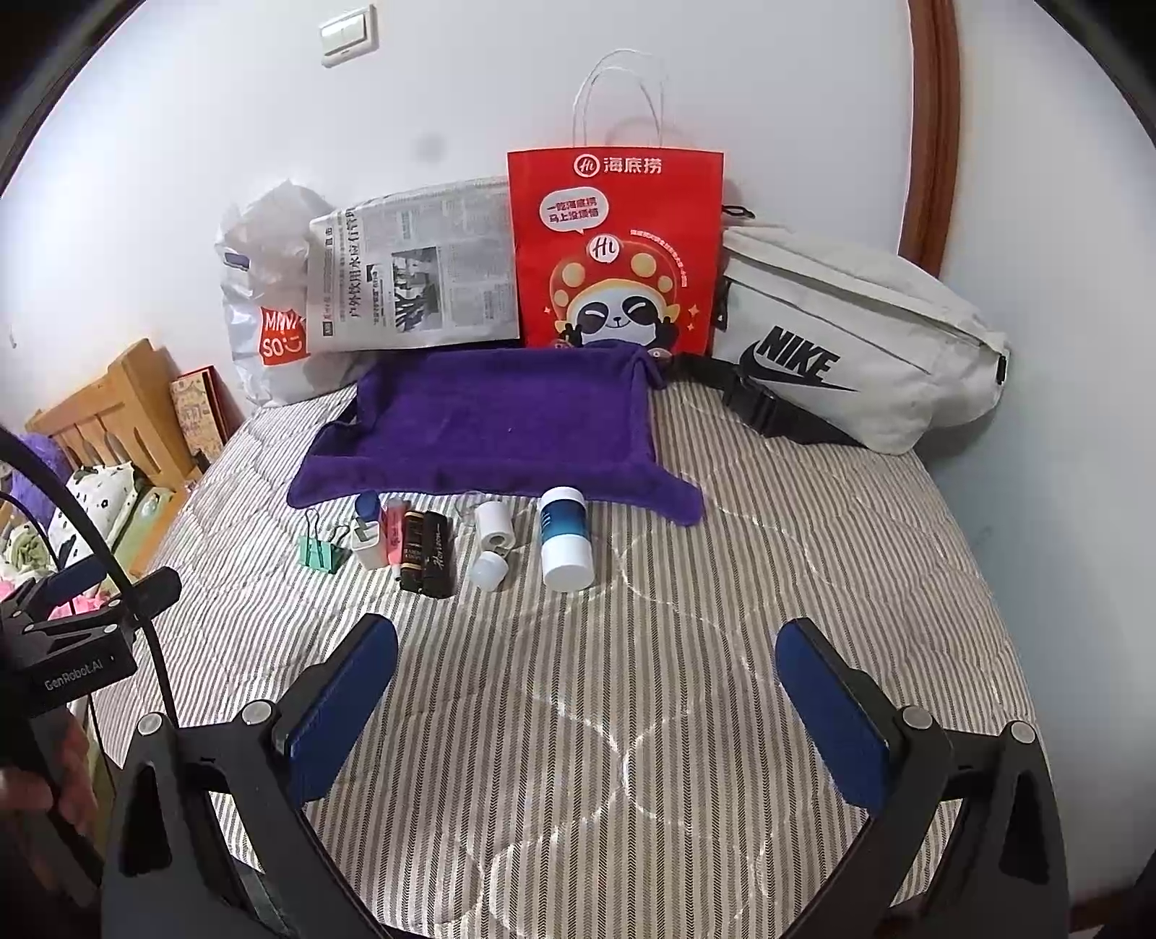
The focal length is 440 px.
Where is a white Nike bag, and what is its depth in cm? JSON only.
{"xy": [853, 348], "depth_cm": 36.6}
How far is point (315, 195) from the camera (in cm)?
44.3
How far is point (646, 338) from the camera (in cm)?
50.0
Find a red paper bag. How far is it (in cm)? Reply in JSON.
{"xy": [614, 252], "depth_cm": 43.3}
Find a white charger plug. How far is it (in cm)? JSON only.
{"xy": [366, 540], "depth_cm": 31.5}
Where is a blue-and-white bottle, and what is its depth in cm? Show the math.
Location: (564, 537)
Opposite edges: (559, 487), (570, 591)
Span in pixels = √((570 - 559)² + (591 - 487)²) = 105 px
Real span ≈ 8.0 cm
Distance = focal length · real span / span in pixels = 440 · 8.0 / 105 = 33.5 cm
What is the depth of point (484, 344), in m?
0.52
